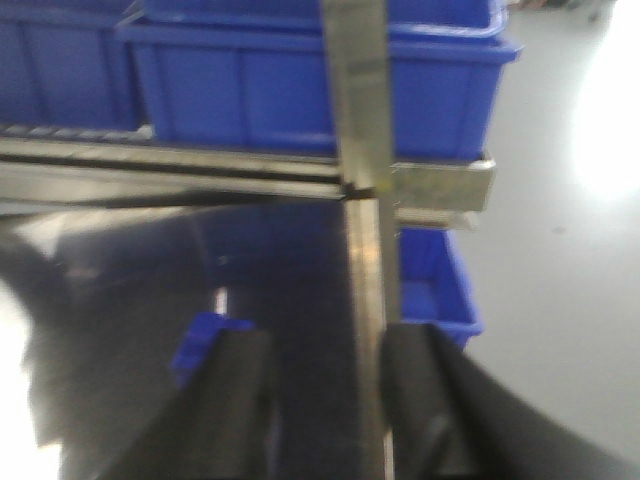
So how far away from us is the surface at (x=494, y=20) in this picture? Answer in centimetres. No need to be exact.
59 cm
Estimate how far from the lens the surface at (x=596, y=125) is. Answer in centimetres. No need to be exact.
241 cm
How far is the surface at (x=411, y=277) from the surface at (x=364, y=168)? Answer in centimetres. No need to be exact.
83 cm
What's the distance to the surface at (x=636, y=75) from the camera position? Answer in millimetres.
2890 mm
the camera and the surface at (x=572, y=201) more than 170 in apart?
no
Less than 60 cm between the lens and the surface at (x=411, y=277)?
no
